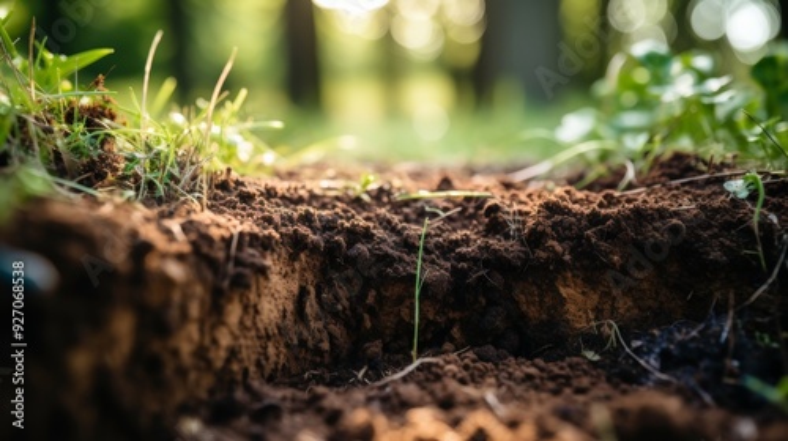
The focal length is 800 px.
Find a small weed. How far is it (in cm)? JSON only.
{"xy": [744, 192], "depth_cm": 39.6}
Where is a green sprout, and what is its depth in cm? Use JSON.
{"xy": [418, 290], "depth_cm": 38.0}
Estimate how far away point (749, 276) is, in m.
0.371
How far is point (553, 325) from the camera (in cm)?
38.5
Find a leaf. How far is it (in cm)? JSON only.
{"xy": [66, 66], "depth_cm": 40.3}
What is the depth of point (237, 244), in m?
0.344
